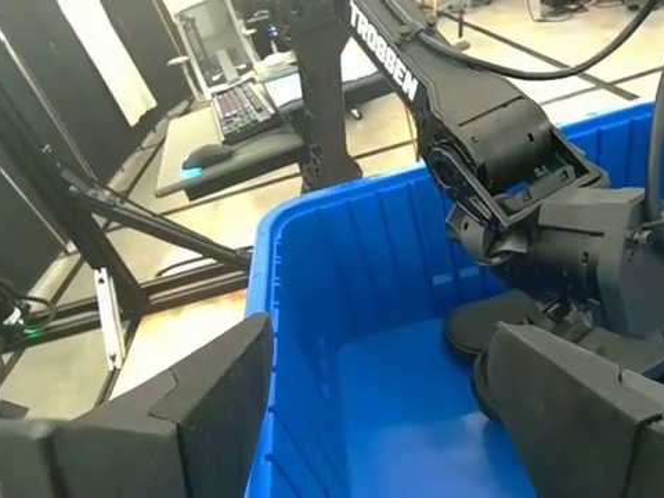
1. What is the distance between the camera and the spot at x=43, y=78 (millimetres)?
3240
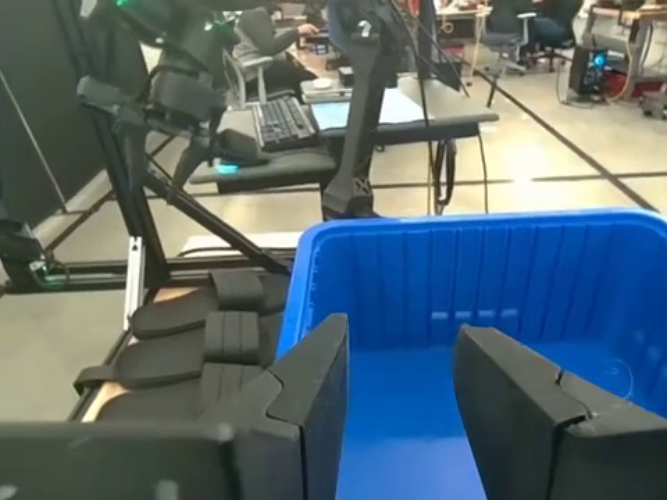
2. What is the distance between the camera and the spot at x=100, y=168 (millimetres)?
3503
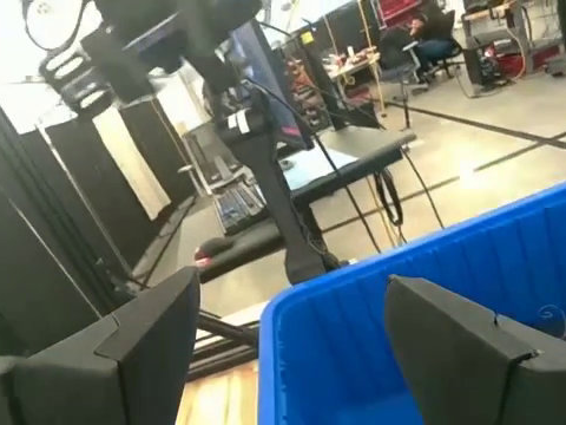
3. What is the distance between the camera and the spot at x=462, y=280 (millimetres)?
481
